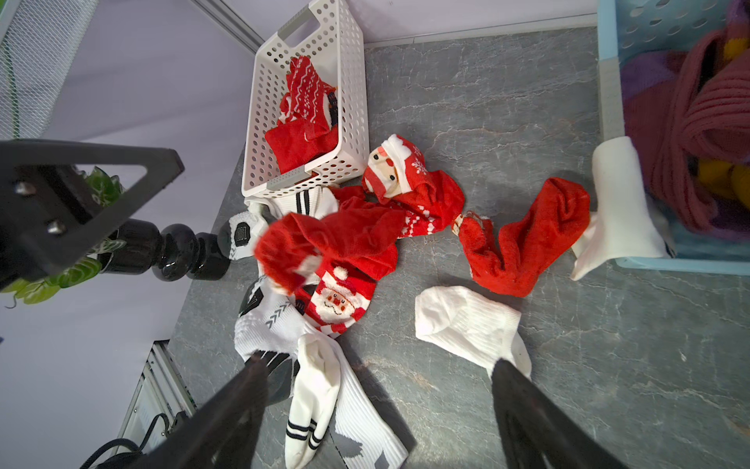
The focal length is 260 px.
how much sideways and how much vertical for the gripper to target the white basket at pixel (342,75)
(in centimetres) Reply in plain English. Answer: The horizontal and vertical correction to target the white basket is 5.2 centimetres to the left and 10.2 centimetres up.
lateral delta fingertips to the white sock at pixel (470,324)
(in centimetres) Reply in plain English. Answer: Centering the tool tip on the white sock at pixel (470,324) calls for a sideways translation of 9.2 centimetres to the right.
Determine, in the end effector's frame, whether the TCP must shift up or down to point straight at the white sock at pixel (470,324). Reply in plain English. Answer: For pointing at the white sock at pixel (470,324), the required vertical shift in the end effector's frame is down.
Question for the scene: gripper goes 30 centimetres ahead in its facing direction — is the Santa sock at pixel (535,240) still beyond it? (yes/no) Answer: no
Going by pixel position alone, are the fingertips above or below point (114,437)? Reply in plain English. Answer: The fingertips appear above point (114,437) in the photo.
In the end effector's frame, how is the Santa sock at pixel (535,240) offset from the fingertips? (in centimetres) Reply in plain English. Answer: The TCP reaches the Santa sock at pixel (535,240) after a tool-frame translation of 13.4 centimetres to the right, 2.1 centimetres down and 13.5 centimetres forward.
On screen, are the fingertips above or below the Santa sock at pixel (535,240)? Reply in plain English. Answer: The fingertips appear below the Santa sock at pixel (535,240) in the 2D image.
